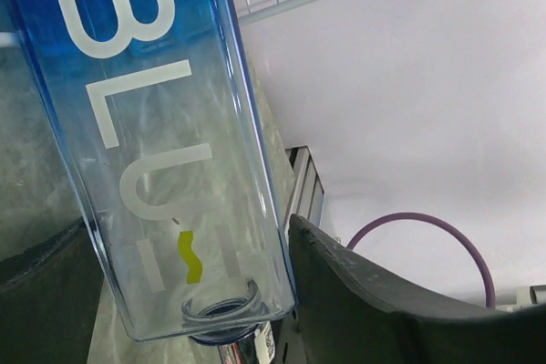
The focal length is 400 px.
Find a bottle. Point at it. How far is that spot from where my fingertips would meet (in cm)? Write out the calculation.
Where the fingertips would meet: pixel (201, 222), depth ≈ 14.9 cm
Bottle: pixel (126, 22), depth ≈ 9.8 cm
Forward = object depth - fingertip depth = 9.8 - 14.9 = -5.1 cm
Right of the fingertips ≈ -1.7 cm
Down from the fingertips ≈ -5.6 cm
Distance = sqrt(forward^2 + right^2 + down^2) = sqrt((-5.1)^2 + (-1.7)^2 + (-5.6)^2) = 7.8 cm
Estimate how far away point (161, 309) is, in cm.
12.6
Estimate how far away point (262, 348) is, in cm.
14.1
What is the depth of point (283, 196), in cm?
36.6
